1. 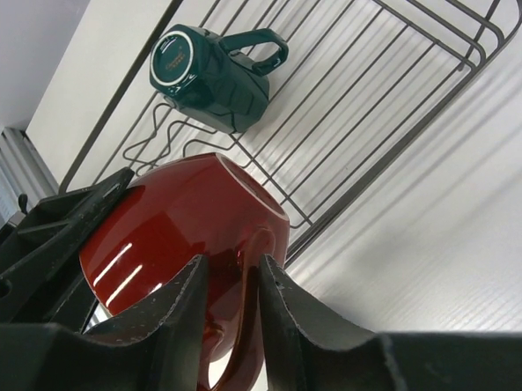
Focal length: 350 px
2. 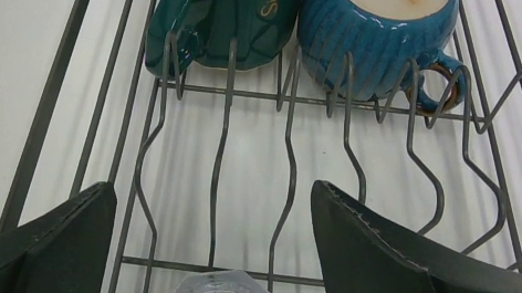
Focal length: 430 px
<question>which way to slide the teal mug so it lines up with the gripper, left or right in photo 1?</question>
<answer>right</answer>
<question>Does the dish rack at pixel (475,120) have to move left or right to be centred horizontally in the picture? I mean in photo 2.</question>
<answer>left</answer>
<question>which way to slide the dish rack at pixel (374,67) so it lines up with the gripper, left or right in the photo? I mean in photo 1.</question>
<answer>left</answer>
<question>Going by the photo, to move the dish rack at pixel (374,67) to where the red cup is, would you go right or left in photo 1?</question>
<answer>left</answer>
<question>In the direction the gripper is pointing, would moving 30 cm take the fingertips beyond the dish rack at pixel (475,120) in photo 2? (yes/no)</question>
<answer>Yes.</answer>
